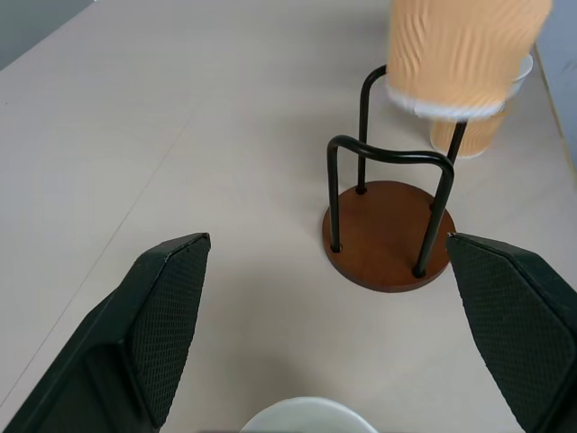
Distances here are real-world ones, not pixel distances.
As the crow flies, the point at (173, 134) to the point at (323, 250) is 24 cm.
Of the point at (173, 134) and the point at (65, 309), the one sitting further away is the point at (173, 134).
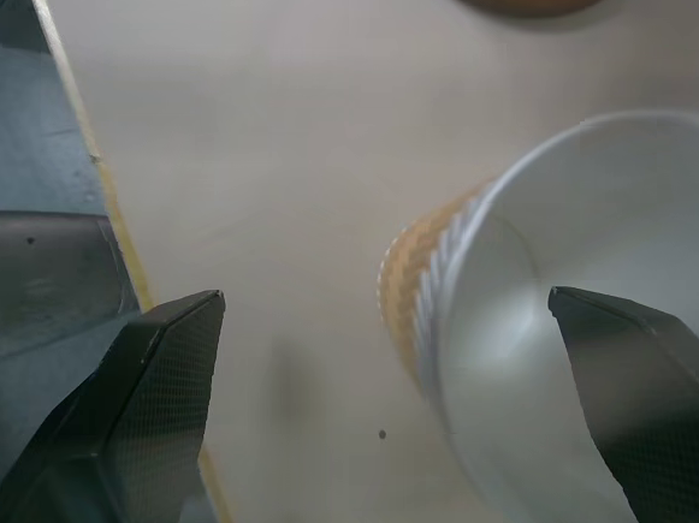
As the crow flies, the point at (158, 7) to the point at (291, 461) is 14 cm.
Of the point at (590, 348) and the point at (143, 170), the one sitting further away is the point at (143, 170).
